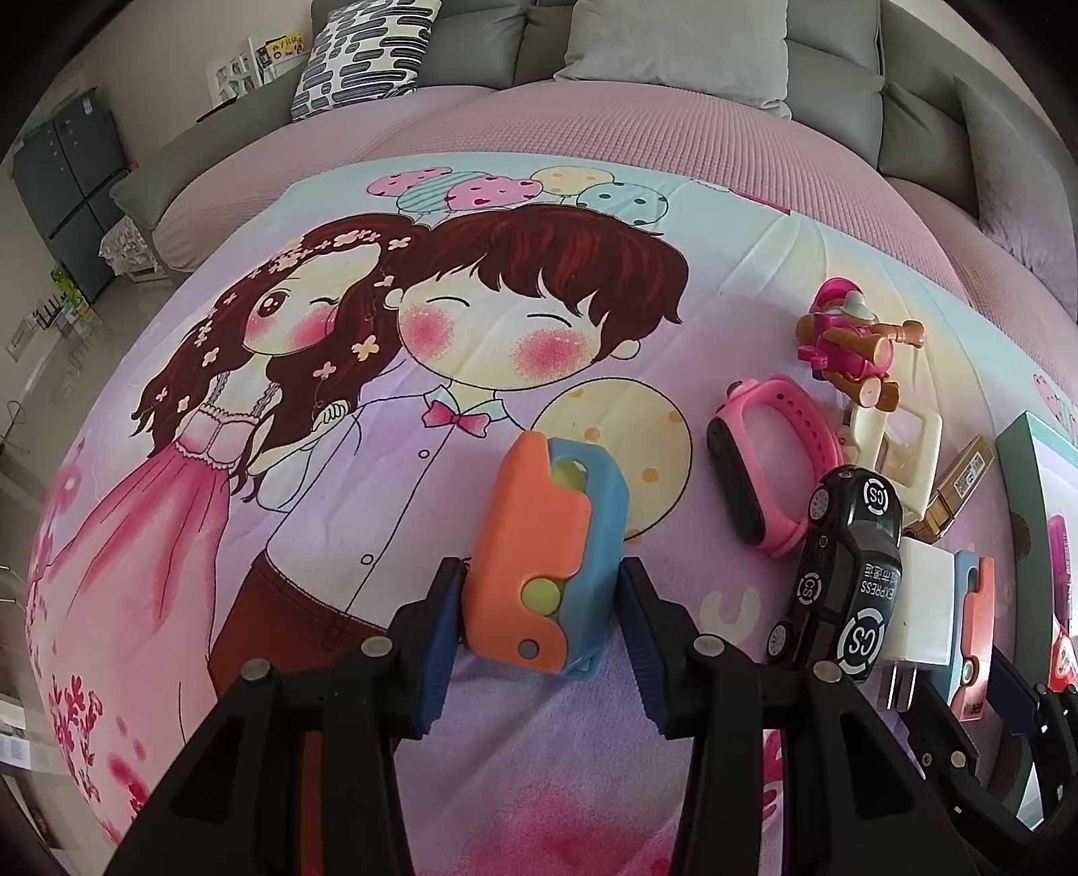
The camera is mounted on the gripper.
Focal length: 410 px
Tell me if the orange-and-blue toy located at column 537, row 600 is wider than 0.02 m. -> yes
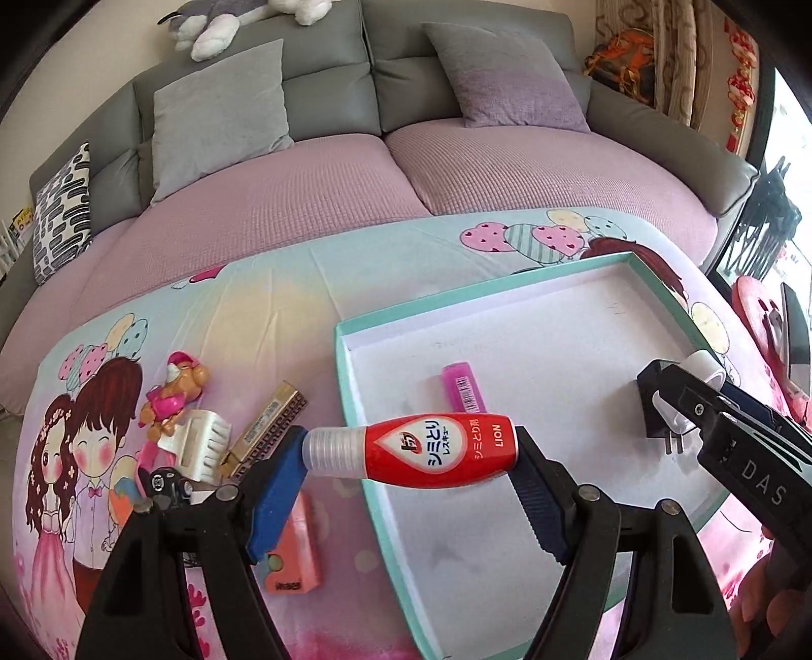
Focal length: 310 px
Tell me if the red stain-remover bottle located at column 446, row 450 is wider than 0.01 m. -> yes
